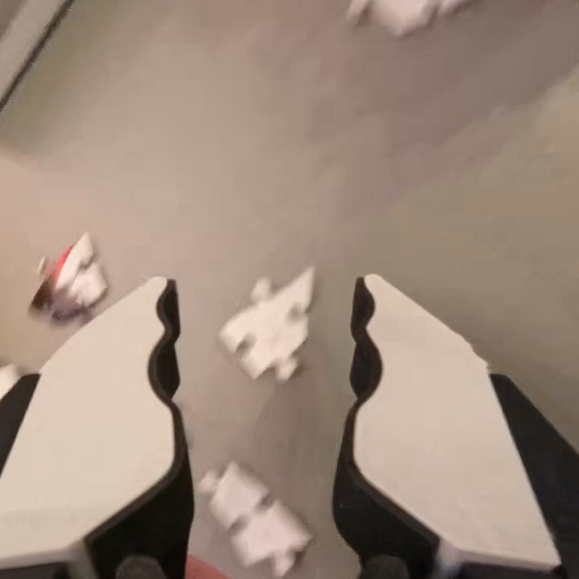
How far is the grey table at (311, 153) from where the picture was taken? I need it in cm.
About 18.1 cm.

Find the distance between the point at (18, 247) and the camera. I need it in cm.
About 20.1 cm.

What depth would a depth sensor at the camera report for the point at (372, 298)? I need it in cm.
About 11.5 cm.

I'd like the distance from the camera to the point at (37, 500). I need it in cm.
About 6.4 cm.

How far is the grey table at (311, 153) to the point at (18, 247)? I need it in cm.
About 13.3 cm.

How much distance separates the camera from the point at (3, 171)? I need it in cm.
About 20.5 cm.

